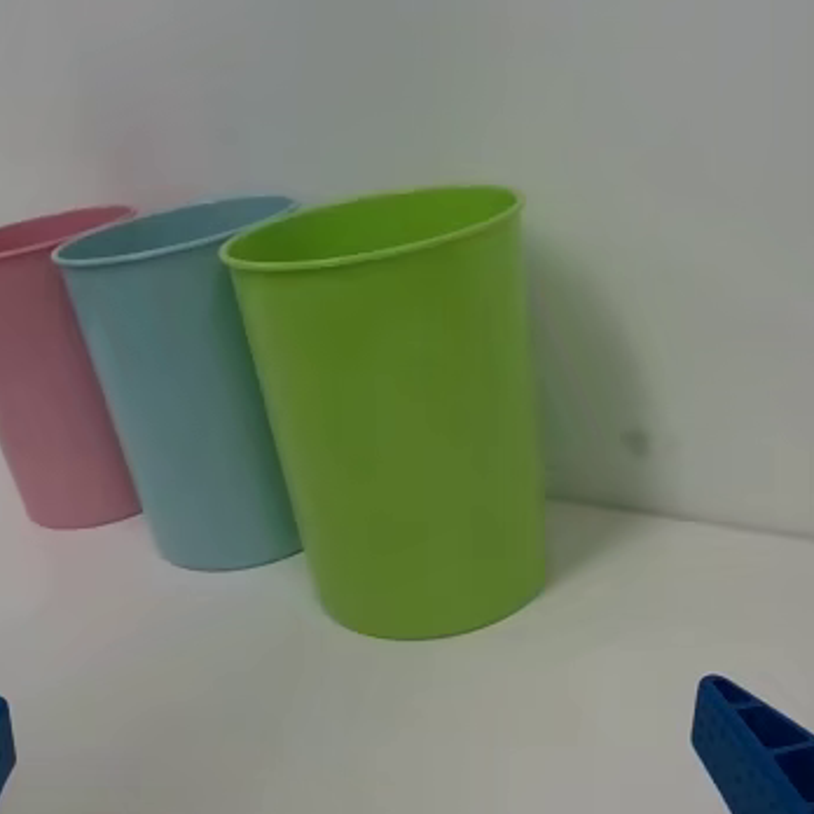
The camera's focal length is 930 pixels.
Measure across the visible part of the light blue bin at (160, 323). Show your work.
Physical size ~ 25.7 cm
Edges: (173, 210), (178, 563)
Apparent size = sqrt((178 - 173)**2 + (563 - 210)**2) = 353 px
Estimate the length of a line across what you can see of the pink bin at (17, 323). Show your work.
Physical size ~ 25.2 cm
Edges: (30, 222), (34, 521)
Apparent size = sqrt((34 - 30)**2 + (521 - 222)**2) = 299 px
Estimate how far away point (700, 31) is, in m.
0.46
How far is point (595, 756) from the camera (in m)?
0.42
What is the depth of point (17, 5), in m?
0.74
